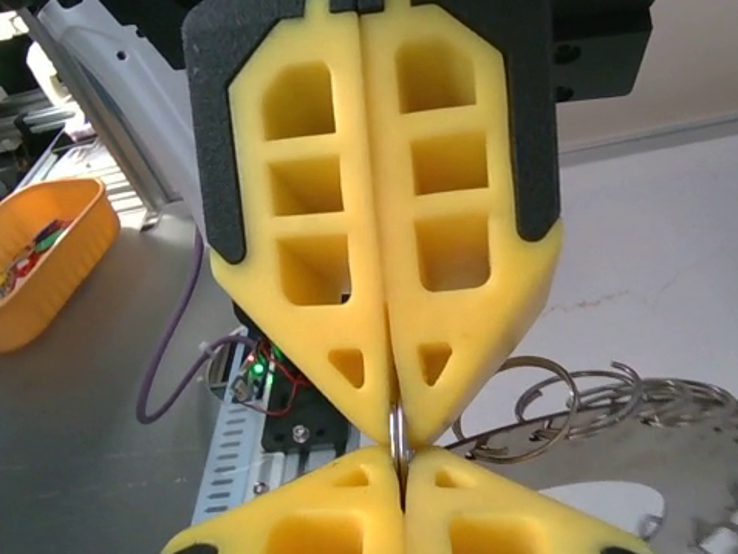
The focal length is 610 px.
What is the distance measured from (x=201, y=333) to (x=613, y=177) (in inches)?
17.71

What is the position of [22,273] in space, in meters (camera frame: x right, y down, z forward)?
(-0.423, -0.005, 0.760)

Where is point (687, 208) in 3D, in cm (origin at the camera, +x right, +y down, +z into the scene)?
(30.3, -6.5, 55.8)

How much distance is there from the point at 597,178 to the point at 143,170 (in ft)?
1.795

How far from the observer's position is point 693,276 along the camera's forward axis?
499 millimetres

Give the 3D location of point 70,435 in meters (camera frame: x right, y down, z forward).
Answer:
(-0.270, 0.144, 0.565)

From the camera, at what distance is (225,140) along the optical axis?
0.086 meters

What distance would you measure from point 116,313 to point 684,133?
2.154 feet

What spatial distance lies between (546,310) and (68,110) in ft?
3.163

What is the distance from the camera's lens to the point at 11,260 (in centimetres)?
78.5

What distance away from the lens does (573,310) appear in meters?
0.510

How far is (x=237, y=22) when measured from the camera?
0.278ft

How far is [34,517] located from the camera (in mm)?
511

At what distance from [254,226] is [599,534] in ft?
0.191

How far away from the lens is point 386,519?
7.0 cm

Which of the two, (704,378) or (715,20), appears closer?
(704,378)

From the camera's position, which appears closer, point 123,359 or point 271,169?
point 271,169

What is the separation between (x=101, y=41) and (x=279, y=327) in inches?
13.42

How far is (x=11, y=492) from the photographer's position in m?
0.536

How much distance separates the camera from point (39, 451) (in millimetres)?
562

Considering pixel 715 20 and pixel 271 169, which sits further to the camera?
pixel 715 20

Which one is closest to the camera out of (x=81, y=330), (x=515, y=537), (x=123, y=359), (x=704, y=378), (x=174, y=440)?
(x=515, y=537)

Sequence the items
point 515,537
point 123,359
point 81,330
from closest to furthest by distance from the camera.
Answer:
point 515,537, point 123,359, point 81,330
